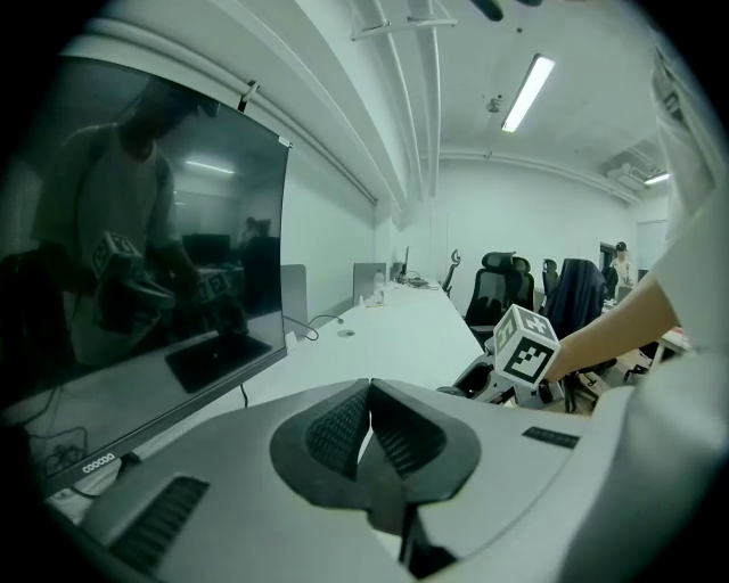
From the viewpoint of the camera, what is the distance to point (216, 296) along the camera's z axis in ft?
0.537

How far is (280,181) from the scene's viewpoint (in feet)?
0.716

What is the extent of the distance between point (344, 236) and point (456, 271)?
7.152 ft

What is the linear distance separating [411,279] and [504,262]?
4.297 feet

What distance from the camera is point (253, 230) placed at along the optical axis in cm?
19.8

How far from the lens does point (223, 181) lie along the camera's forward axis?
5.66 inches

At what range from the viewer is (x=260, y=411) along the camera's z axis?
0.059 m

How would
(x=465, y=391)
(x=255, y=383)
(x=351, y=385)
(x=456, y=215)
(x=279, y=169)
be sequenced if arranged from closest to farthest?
(x=351, y=385), (x=279, y=169), (x=465, y=391), (x=255, y=383), (x=456, y=215)

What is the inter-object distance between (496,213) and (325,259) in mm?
2976

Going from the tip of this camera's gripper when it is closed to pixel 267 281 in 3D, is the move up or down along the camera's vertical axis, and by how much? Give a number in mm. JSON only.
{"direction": "up", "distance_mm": 70}

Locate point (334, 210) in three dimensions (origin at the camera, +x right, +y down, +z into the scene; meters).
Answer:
(-0.245, -0.615, 1.182)

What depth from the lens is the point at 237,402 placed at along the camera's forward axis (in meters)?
0.257

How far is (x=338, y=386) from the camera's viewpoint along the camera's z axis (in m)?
0.090

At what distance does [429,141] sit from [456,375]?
1.659m

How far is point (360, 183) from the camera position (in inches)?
59.78

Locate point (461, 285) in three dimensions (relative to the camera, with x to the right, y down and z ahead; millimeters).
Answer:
(1615, -140, 2733)

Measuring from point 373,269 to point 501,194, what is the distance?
2989 millimetres

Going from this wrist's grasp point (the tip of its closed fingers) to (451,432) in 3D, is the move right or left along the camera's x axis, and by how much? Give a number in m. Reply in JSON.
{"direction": "right", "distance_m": 0.024}

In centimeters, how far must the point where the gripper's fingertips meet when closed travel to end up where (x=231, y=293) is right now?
19.8

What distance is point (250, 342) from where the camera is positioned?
8.36 inches

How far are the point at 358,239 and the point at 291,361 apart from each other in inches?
55.36

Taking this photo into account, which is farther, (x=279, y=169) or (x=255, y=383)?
(x=255, y=383)

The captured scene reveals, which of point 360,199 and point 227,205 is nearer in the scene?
point 227,205

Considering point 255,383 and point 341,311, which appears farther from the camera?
point 341,311

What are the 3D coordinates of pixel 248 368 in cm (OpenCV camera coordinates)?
(-17.2, 10.9, 21.0)

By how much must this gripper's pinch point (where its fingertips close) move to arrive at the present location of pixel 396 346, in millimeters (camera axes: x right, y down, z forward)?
(89, 124, 442)

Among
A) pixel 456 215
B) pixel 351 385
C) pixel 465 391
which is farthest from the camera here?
pixel 456 215
